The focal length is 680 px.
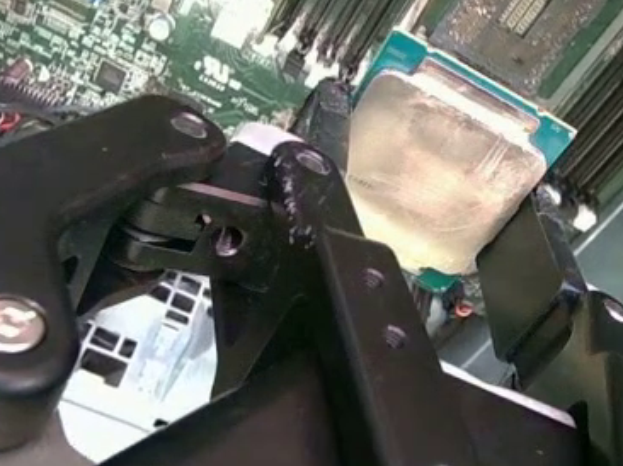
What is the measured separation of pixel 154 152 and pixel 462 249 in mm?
81

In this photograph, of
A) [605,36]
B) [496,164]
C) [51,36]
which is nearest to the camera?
[496,164]

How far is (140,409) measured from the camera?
11.76 inches

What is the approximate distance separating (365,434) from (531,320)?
6.9 centimetres

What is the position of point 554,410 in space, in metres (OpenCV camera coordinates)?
(0.034, 0.025, 0.092)

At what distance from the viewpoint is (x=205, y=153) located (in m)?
0.102

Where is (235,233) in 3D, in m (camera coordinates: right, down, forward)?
(-0.012, 0.000, 0.109)

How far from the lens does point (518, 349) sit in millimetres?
126

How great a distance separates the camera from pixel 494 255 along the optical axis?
0.147 meters

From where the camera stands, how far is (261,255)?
4.29 inches

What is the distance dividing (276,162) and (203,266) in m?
0.020

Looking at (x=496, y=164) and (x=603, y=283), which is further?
(x=603, y=283)

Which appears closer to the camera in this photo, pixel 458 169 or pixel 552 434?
pixel 552 434

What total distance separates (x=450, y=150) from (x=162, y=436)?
0.299 feet

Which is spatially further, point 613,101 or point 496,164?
point 613,101

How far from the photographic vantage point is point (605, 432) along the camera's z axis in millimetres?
83

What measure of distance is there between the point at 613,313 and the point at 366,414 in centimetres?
6.7

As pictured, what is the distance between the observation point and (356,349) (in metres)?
0.074

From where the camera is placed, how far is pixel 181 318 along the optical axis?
0.342 metres

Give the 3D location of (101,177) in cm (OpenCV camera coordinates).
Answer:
(-2.6, -0.7, 8.7)

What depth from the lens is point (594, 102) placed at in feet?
0.894

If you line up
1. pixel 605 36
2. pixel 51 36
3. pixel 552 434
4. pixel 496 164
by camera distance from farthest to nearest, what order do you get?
pixel 51 36, pixel 605 36, pixel 496 164, pixel 552 434

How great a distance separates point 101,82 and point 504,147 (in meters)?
0.210
